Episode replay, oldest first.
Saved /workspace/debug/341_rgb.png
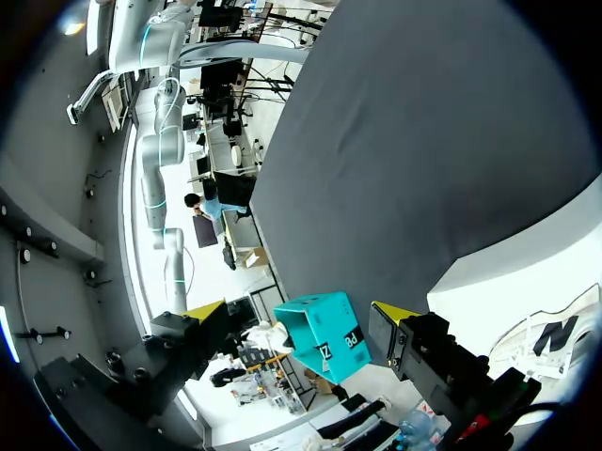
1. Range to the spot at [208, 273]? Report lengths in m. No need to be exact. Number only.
3.1
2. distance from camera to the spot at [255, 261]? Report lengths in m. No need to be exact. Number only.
2.9
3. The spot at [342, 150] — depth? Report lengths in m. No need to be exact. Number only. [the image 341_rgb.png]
0.5
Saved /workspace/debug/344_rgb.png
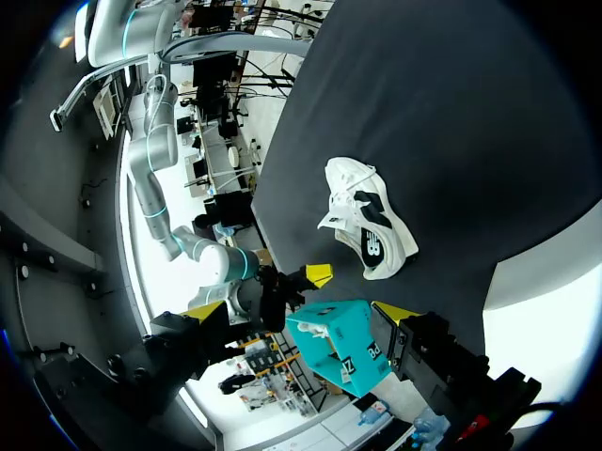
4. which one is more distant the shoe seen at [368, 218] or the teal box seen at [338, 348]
teal box
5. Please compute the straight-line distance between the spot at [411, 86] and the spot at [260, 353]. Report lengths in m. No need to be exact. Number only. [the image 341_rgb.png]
3.2
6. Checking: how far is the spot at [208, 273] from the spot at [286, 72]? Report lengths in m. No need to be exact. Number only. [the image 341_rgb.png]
3.2
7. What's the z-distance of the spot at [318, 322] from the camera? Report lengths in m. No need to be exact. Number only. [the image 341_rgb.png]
0.5
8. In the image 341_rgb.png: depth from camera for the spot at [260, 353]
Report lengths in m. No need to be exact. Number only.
2.5
